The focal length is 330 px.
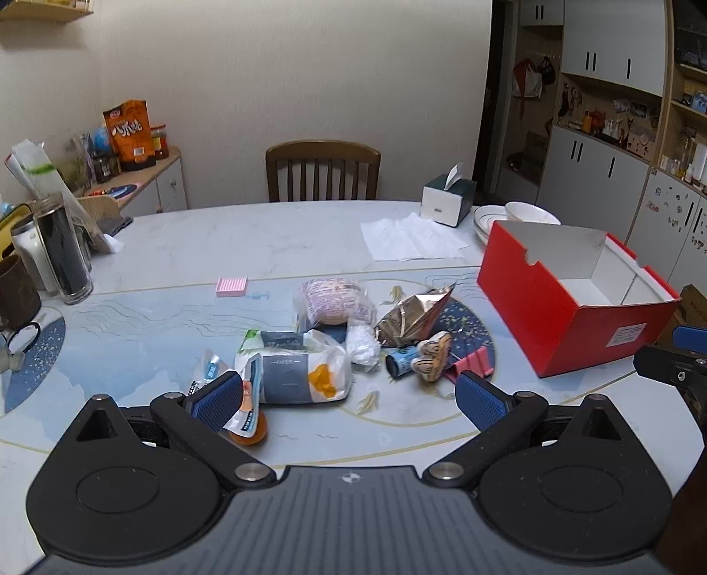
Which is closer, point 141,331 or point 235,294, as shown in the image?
point 141,331

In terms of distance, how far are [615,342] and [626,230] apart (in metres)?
1.926

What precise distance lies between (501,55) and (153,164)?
3.118 metres

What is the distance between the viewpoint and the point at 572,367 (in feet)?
1.112

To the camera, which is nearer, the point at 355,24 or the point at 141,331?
the point at 141,331

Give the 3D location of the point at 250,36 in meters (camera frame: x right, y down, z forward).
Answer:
(-0.369, -0.959, 0.911)

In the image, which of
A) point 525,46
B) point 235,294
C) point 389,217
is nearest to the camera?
point 235,294

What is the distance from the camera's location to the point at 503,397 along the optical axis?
101 mm

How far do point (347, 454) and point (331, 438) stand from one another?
0.021 meters

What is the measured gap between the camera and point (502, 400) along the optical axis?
98 millimetres

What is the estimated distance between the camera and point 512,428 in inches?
2.95

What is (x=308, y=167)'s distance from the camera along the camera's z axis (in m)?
1.274

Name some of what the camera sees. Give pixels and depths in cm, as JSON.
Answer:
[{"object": "chair", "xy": [324, 152], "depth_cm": 120.9}, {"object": "gold foil bag", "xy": [413, 319], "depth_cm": 34.7}, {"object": "pink wrapped snack", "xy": [334, 299], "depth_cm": 38.2}, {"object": "small can", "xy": [400, 361], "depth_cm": 33.4}, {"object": "tissue box", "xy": [446, 199], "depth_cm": 63.5}, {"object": "tissue pack", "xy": [301, 374], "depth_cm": 29.2}]

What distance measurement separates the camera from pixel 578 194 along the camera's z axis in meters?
1.923

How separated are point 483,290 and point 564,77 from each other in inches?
104.19

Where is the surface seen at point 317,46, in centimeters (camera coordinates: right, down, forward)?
(-12.3, -93.5, 98.6)

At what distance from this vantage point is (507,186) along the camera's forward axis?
110.85 inches

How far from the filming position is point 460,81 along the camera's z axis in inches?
44.82
